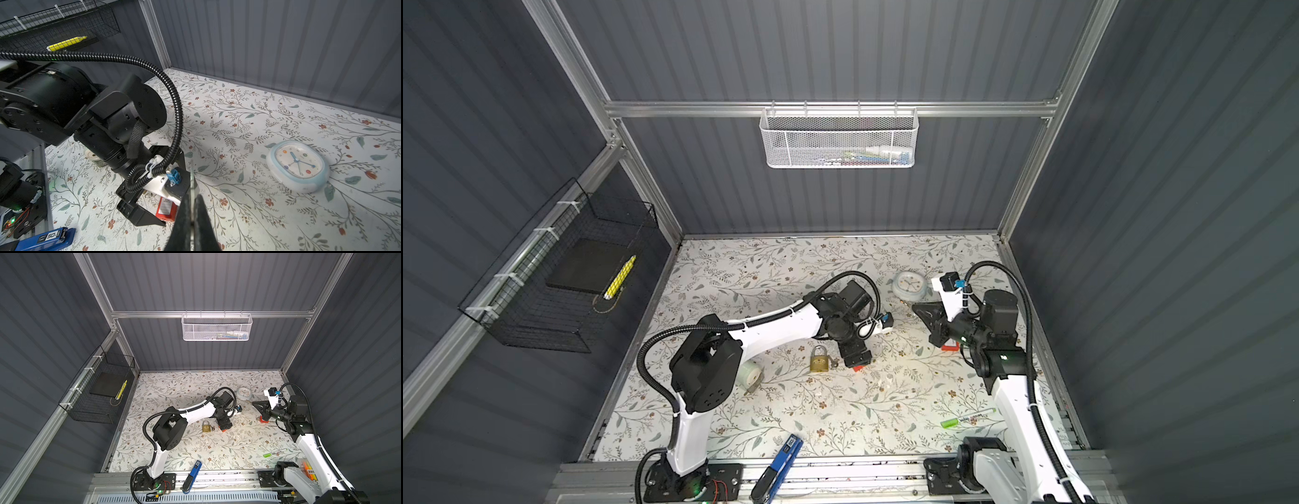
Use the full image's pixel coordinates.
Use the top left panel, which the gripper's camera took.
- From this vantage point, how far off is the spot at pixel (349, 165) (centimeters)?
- around 29.4 cm
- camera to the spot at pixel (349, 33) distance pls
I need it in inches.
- around 13.1 in
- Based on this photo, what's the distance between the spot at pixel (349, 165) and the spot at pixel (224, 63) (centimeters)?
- around 51.3 cm
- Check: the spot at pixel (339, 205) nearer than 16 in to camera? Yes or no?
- yes
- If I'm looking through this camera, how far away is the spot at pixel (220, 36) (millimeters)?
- around 572 mm
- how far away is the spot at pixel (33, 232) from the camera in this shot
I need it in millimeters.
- around 358 mm
